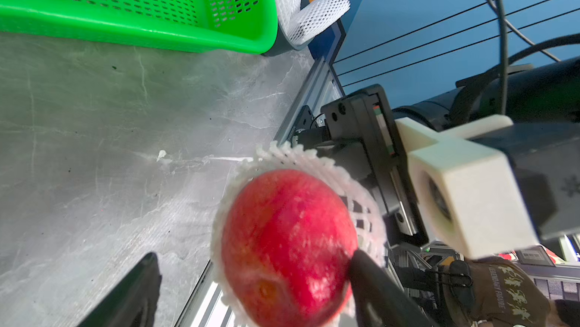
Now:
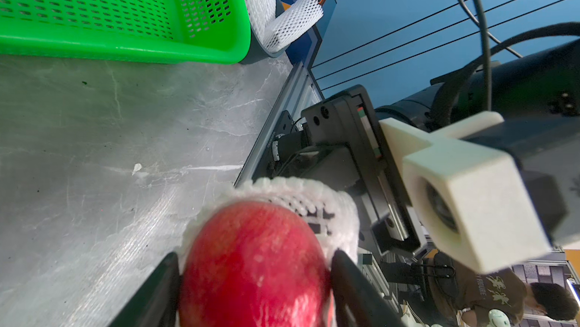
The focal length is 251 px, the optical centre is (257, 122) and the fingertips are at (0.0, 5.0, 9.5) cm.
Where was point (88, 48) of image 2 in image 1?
[120, 29]
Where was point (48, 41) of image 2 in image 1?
[82, 20]
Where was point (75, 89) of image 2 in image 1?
[106, 74]
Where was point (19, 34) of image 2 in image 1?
[55, 11]
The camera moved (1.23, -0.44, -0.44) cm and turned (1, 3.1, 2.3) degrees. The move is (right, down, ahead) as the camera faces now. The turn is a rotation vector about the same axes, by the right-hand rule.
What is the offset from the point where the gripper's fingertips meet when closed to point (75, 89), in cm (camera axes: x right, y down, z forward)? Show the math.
In image 1: (106, 74)
Lens distortion: small, but non-square pixels can throw off triangulation
Depth by eye ≈ 23.5 cm
Right of the camera ≈ -17.0 cm
Down from the camera ≈ -2.9 cm
Offset = (right, down, depth) - fingertips = (-17.0, -2.9, 23.5) - (0.0, 5.0, 9.5) = (-17.0, -7.9, 14.0) cm
Between the fingers? no
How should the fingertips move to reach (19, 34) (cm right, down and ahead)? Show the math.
In image 1: (55, 11)
Lens distortion: small, but non-square pixels can throw off triangulation
Depth by eye ≈ 13.0 cm
Right of the camera ≈ -12.4 cm
Down from the camera ≈ -4.3 cm
Offset = (right, down, depth) - fingertips = (-12.4, -4.3, 13.0) - (0.0, 5.0, 9.5) = (-12.4, -9.3, 3.5) cm
Between the fingers? no
